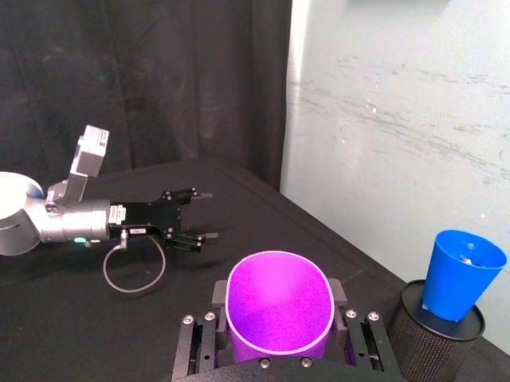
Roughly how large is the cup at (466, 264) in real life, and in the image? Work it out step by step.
Physical size ≈ 9.4 cm
Endpoints: (454, 320), (474, 234)
Apparent size = √((474 - 454)² + (320 - 234)²) = 88 px
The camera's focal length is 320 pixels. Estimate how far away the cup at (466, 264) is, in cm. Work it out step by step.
Depth = focal length × physical size / apparent size = 320 × 9.4 / 88 = 34.2 cm
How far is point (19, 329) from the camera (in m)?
0.403
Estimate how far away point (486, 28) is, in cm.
56.4
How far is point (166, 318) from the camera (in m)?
0.428
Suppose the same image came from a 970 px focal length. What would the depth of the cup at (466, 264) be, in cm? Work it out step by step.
Depth = focal length × physical size / apparent size = 970 × 9.4 / 88 = 103.6 cm
